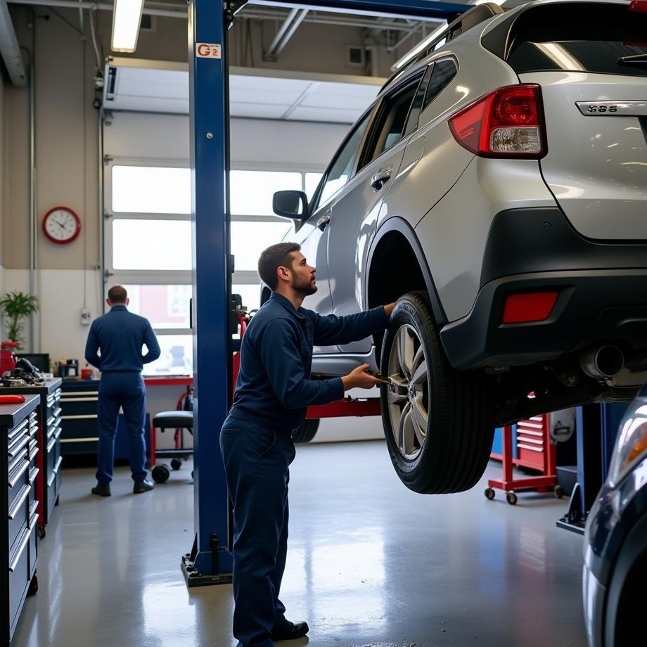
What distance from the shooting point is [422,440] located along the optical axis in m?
2.52

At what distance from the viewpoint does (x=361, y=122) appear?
3537mm

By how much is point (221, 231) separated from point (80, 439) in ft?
15.0

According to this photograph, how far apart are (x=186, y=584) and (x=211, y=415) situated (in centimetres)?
88

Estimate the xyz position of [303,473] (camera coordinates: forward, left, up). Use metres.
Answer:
(7.62, 0.19, -1.46)

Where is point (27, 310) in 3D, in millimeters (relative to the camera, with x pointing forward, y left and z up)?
(8655, 3237, 142)

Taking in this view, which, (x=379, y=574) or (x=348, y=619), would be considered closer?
(x=348, y=619)

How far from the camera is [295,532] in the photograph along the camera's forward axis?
5230 mm

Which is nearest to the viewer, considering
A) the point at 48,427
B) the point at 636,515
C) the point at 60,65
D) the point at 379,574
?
the point at 636,515

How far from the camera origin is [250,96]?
9.06m

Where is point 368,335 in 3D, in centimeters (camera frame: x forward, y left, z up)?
(292, -17, -5)

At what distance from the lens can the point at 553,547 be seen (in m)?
4.70

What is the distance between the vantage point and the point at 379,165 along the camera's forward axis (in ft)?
9.52

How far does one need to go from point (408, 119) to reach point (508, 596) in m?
2.32

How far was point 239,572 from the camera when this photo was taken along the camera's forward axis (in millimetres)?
2932

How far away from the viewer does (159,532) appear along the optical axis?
206 inches

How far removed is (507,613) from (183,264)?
7020 millimetres

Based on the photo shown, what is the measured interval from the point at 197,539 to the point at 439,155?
2738 mm

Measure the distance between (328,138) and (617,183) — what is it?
8572mm

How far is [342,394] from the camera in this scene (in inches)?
110

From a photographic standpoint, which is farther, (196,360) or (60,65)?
(60,65)

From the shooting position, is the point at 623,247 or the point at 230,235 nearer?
the point at 623,247

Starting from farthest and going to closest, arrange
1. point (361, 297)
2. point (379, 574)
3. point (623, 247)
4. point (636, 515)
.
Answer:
1. point (379, 574)
2. point (361, 297)
3. point (623, 247)
4. point (636, 515)
